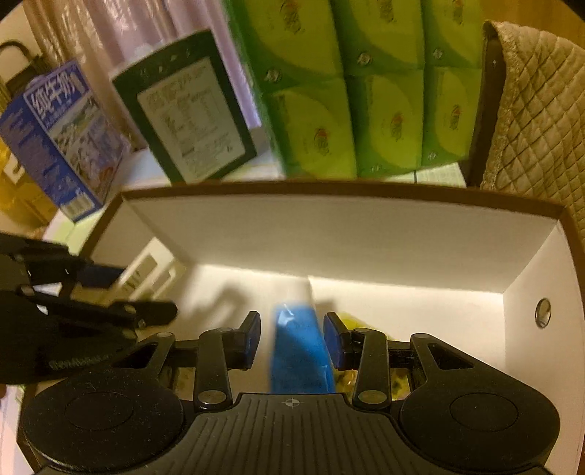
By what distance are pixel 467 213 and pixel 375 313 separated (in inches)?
4.58

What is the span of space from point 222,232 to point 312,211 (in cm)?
8.6

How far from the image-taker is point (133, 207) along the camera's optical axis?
8.68 inches

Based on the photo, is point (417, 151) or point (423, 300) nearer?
point (423, 300)

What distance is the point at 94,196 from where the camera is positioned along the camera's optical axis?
1.311 ft

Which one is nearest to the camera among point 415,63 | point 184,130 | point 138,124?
point 415,63

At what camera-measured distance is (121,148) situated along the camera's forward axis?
522mm

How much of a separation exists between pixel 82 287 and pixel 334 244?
188mm

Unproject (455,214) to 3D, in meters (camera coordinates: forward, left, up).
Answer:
(0.138, -0.095, 0.023)

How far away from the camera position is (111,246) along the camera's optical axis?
0.671 feet

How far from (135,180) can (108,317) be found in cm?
42.0

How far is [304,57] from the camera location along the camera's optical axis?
188 mm

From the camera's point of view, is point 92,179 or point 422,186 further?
point 92,179

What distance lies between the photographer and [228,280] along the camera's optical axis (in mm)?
269

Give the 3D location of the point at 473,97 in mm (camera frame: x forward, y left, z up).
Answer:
(223, -205, 178)

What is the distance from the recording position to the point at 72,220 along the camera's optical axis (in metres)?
0.41

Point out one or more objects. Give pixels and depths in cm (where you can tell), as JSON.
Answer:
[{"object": "yellow packet", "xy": [347, 318]}, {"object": "blurred blue tube", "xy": [298, 351]}, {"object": "clip", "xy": [146, 270], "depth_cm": 18.4}]

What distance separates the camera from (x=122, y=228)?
0.21m
